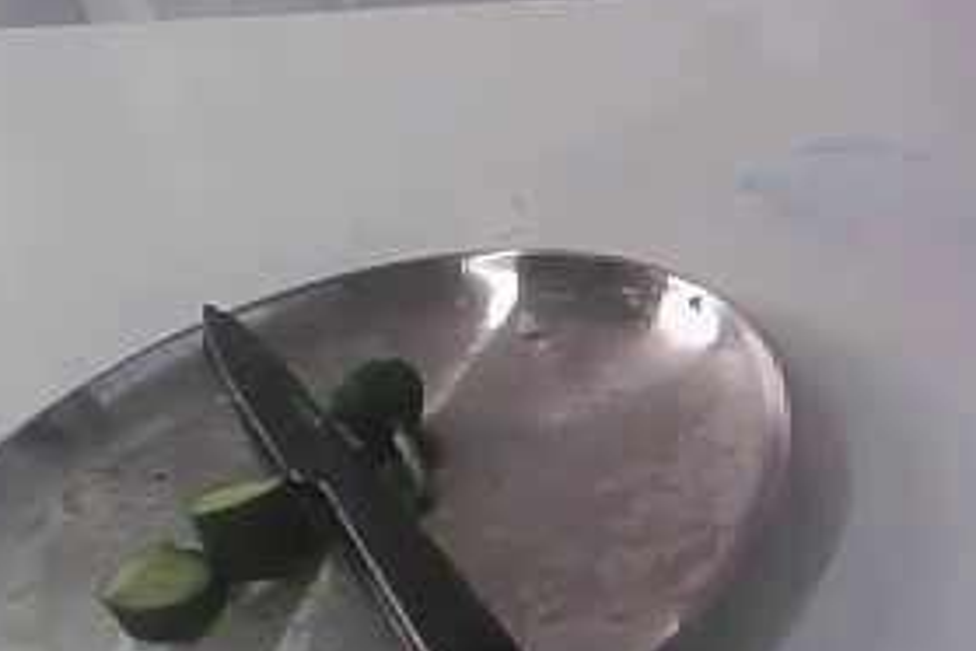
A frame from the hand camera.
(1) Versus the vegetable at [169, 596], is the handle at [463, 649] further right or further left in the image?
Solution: right
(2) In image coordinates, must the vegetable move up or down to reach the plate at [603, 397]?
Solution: up
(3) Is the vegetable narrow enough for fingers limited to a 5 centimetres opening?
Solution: yes
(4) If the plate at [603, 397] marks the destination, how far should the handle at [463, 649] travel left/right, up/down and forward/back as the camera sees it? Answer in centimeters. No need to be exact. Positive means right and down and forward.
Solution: [3, -5, 12]
